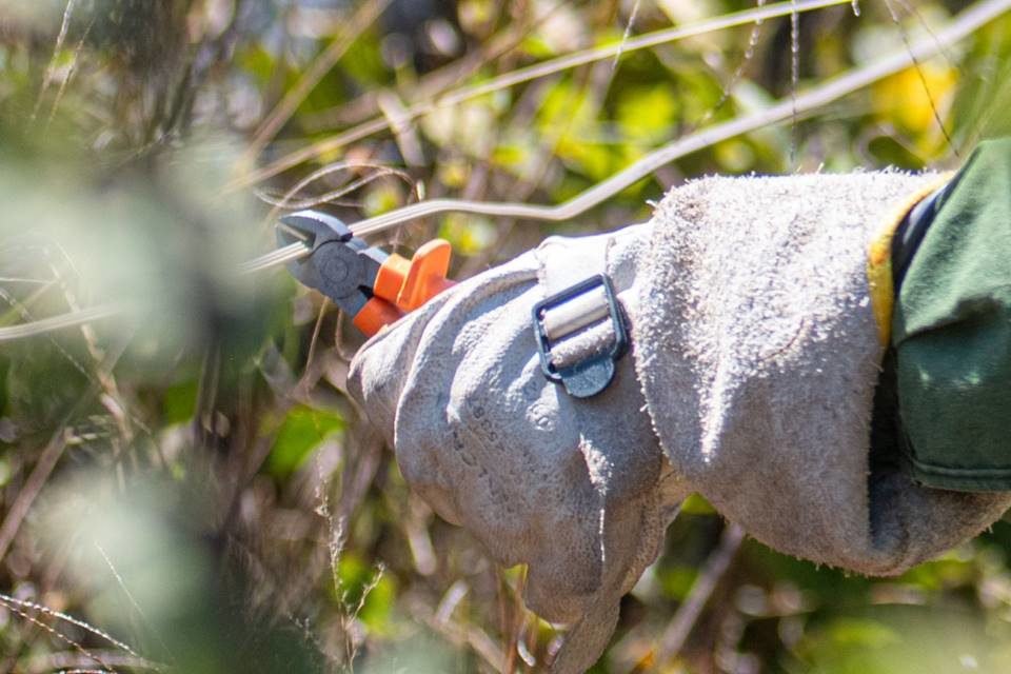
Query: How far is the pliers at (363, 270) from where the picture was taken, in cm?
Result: It's about 68.5 centimeters away.
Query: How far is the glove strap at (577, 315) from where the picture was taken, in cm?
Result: It's about 60.6 centimeters away.
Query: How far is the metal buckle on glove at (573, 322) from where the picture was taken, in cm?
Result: It's about 60.6 centimeters away.
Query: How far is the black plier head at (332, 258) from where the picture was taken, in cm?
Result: It's about 69.3 centimeters away.
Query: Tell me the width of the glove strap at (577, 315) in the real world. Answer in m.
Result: I'd estimate 0.028 meters.
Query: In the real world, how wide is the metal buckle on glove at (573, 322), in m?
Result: I'd put it at 0.029 meters.
